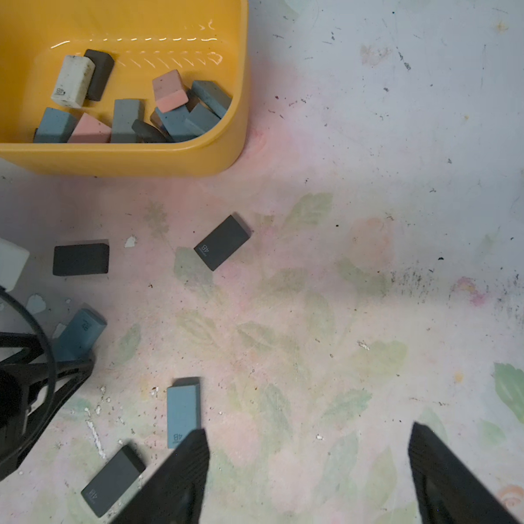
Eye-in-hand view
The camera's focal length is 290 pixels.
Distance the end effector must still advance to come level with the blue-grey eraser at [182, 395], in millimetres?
112 mm
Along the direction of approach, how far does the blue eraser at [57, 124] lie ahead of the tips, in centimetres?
23.3 cm
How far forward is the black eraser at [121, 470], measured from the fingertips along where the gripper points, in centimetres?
8.2 cm
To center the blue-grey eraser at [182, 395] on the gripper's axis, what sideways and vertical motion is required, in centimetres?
left: 9.9 cm, down: 10.7 cm
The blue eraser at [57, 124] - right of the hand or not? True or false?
false
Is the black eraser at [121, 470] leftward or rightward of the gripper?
left
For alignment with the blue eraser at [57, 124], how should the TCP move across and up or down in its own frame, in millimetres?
left: 226 mm, up: 80 mm
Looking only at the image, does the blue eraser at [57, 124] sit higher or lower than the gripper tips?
higher
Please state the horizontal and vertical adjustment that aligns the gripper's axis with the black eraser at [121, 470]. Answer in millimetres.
left: 147 mm, down: 153 mm
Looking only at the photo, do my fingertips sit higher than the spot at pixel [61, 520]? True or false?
true
